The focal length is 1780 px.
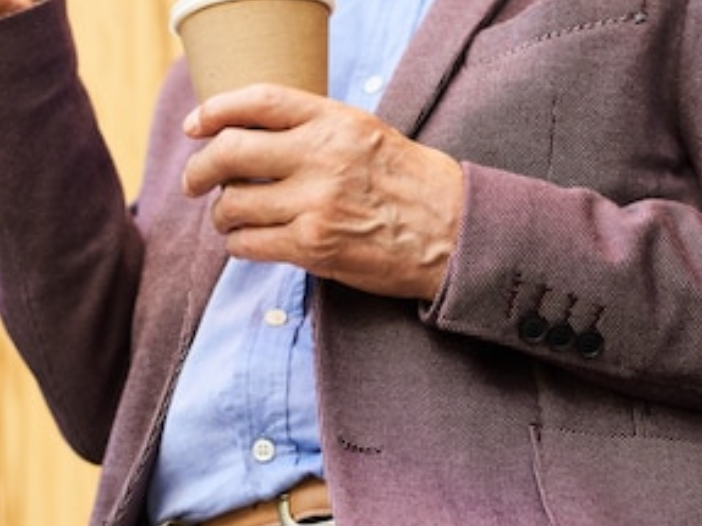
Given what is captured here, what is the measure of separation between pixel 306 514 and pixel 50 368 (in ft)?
1.27

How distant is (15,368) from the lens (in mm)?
2360

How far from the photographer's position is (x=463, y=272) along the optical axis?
1142 millimetres

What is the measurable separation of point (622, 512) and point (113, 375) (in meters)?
0.57

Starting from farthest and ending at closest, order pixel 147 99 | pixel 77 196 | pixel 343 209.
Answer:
pixel 147 99 > pixel 77 196 > pixel 343 209

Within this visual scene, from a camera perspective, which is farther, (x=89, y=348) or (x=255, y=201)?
(x=89, y=348)

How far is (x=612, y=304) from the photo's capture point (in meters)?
1.15

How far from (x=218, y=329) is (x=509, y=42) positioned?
0.31m

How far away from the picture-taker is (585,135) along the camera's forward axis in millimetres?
1284

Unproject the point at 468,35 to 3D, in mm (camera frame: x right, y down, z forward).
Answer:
(87, -170, 1329)

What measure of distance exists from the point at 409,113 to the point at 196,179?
0.20 m

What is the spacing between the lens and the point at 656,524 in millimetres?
1168

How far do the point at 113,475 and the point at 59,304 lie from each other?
0.58 feet

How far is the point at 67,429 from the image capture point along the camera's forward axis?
5.28ft

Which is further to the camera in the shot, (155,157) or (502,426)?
(155,157)

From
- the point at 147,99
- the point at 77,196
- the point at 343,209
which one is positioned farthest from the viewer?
the point at 147,99

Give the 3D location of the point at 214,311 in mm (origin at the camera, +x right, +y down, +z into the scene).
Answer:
(-109, 39, 1406)

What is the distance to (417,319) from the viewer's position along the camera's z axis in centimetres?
124

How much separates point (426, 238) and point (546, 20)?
0.80 ft

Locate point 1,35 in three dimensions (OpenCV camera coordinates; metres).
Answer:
(-0.28, -0.18, 1.40)

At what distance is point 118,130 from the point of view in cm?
224

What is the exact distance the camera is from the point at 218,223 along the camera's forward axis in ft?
3.92

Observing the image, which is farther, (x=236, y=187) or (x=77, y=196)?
(x=77, y=196)
